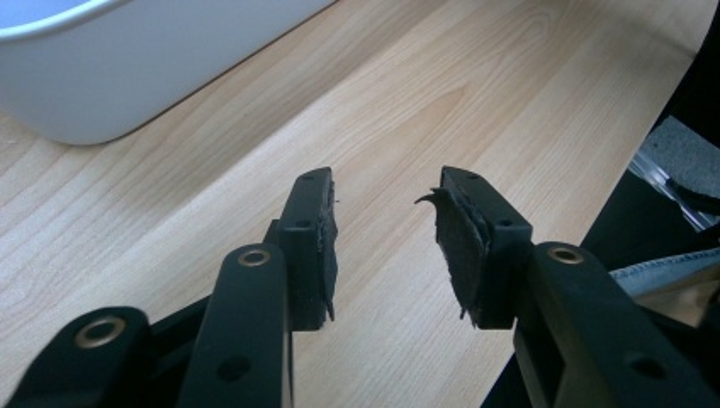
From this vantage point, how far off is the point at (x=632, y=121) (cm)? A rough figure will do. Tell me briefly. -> The point at (x=632, y=121) is at a depth of 28 cm.
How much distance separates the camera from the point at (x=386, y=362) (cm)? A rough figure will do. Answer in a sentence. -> The distance from the camera to the point at (x=386, y=362) is 18 cm.
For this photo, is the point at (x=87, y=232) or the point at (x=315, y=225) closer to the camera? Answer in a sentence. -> Comparing the point at (x=87, y=232) and the point at (x=315, y=225), the smaller distance from the camera belongs to the point at (x=315, y=225).
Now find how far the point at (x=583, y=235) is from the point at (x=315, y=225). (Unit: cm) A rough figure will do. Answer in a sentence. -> In the real scene, the point at (x=315, y=225) and the point at (x=583, y=235) are separated by 21 cm, point to point.
